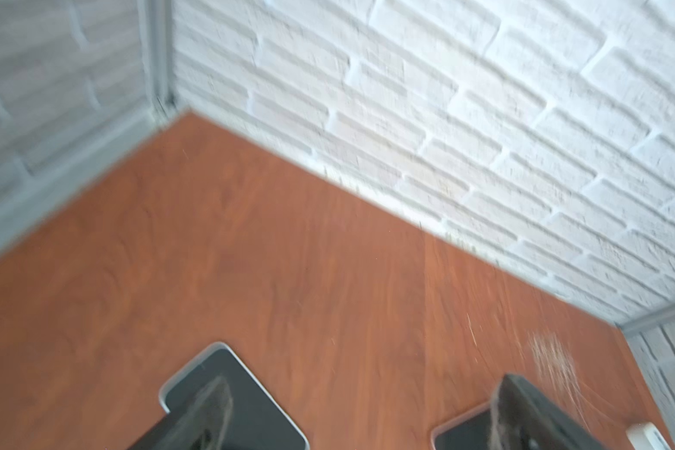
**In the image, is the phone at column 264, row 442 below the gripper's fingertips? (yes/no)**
yes

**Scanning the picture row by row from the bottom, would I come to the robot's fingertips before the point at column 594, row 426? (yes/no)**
no

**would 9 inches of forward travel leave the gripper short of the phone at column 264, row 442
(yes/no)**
no

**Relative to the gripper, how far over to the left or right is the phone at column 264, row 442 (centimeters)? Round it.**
10 centimeters left

